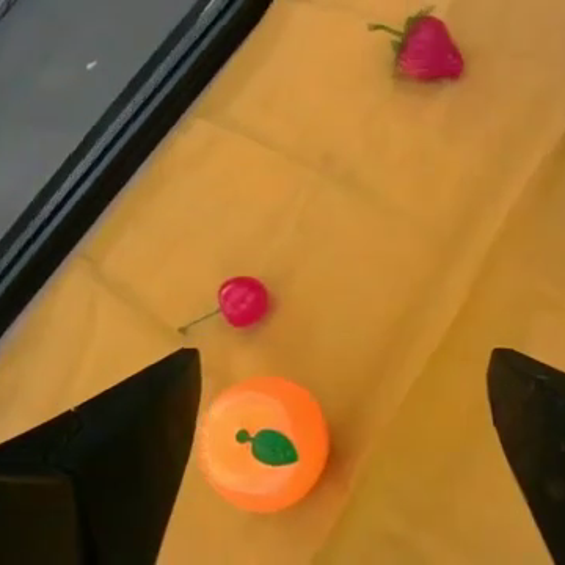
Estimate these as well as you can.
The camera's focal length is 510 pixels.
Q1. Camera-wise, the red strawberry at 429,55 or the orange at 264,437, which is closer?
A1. That's the orange.

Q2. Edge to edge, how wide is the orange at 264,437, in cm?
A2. Looks like 5 cm.

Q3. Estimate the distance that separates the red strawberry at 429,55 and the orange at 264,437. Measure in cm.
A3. It comes to 22 cm.

